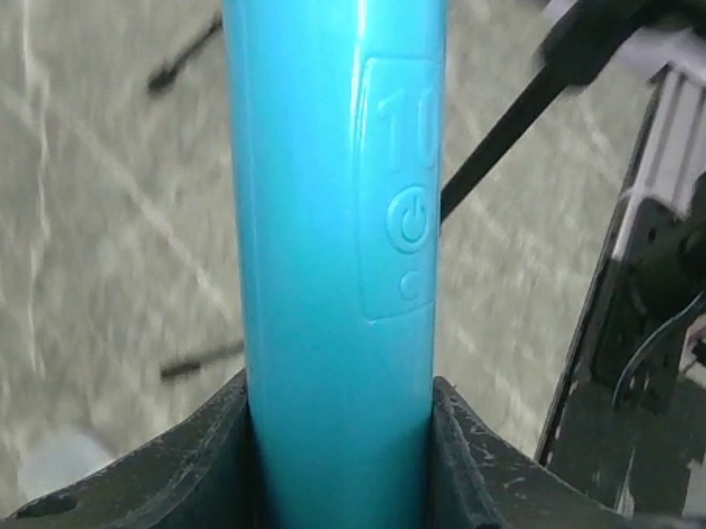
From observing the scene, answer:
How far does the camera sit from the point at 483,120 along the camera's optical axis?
593 mm

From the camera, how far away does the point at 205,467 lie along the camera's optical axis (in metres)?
0.089

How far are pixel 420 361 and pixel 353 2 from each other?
0.180ft

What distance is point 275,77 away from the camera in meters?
0.095

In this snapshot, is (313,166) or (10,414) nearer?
(313,166)

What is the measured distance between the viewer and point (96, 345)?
406mm

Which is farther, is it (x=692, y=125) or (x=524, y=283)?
(x=692, y=125)

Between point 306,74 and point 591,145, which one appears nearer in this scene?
point 306,74

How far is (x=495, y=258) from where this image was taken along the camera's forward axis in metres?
0.529

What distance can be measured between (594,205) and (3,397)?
47.6 centimetres

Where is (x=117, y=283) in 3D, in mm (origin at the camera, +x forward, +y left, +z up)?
(427, 147, -12)

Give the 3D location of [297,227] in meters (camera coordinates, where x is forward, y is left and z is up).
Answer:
(0.099, 0.008, 0.005)

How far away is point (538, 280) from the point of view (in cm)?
53.3

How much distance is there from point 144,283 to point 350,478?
0.351m

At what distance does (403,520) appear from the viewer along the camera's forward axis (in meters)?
0.114

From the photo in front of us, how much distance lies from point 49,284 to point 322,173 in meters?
0.366

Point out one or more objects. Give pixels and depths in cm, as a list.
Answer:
- blue microphone [335, 303]: 10.0 cm
- power symbol [406, 219]: 10.1 cm

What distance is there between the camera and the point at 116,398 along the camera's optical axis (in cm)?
39.6
